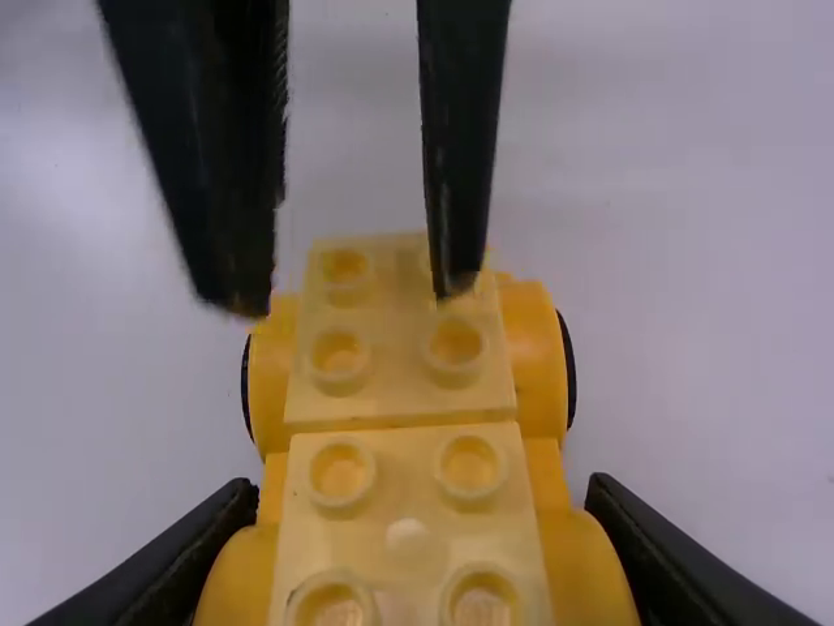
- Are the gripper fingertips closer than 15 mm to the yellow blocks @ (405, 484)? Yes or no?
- no
